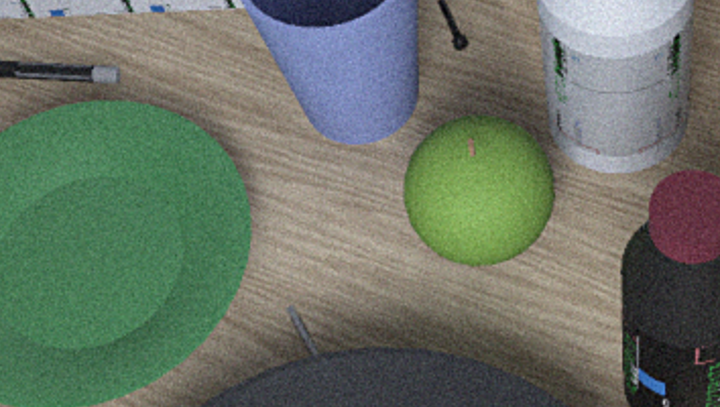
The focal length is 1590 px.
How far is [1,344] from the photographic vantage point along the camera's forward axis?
2.351 ft

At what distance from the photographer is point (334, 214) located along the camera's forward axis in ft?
2.410

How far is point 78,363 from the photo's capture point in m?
0.706

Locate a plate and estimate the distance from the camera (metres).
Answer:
[80, 255], 0.740 metres

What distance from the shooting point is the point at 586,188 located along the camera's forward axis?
28.40 inches

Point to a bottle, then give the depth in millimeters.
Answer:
[617, 27], 629 millimeters
